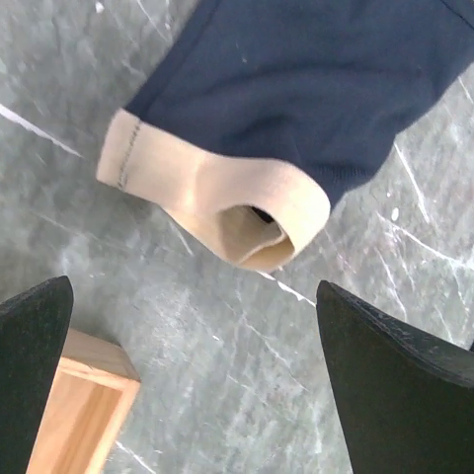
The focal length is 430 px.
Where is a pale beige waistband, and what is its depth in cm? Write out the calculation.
Pixel: (206, 187)
Opposite edges: (99, 162), (317, 232)
Apparent span = √((317 - 99)² + (232 - 162)²) = 229 px
Real span ≈ 11.1 cm
Depth = focal length × real span / apparent span = 430 × 11.1 / 229 = 20.8 cm
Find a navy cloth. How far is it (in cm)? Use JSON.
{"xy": [293, 81], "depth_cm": 24.6}
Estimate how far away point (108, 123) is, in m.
0.22
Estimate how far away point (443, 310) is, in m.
0.33
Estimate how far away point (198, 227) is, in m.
0.23
